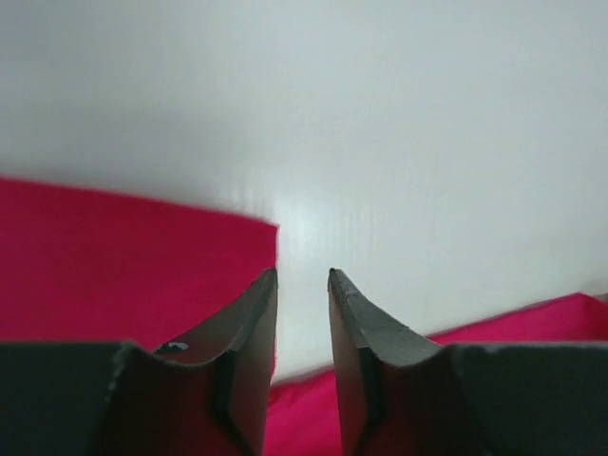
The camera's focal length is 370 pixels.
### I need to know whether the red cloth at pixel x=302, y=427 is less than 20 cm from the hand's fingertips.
Yep

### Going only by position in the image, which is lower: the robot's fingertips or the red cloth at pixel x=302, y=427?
The red cloth at pixel x=302, y=427

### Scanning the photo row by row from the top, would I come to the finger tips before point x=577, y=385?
Yep

